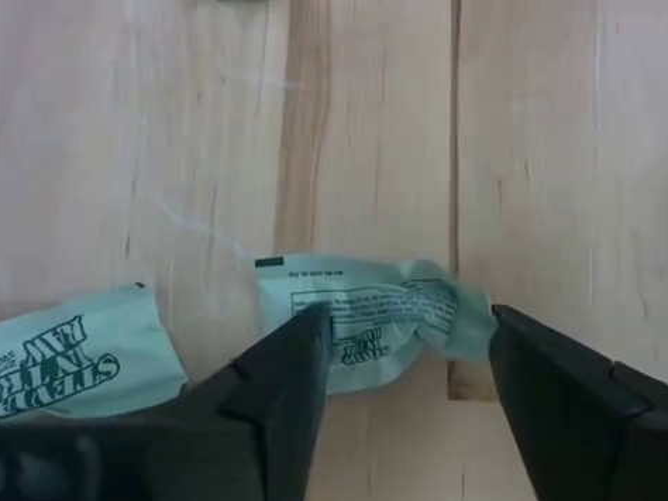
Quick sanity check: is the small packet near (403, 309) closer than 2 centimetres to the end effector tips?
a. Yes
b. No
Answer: a. Yes
